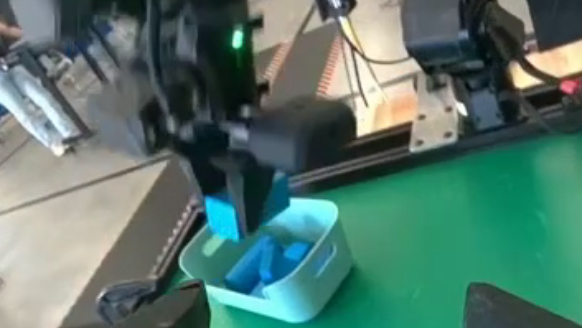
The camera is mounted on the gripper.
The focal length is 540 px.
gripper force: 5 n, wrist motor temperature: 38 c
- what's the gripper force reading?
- 5 n
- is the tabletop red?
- no, it's not
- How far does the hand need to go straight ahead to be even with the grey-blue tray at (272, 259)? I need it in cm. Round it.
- That'd be 37 cm.
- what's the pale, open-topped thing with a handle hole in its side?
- it's a small plastic basket.
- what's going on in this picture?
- a dark robot arm is holding a blue block over a light blue basket with more blue pieces in it, on a green table.
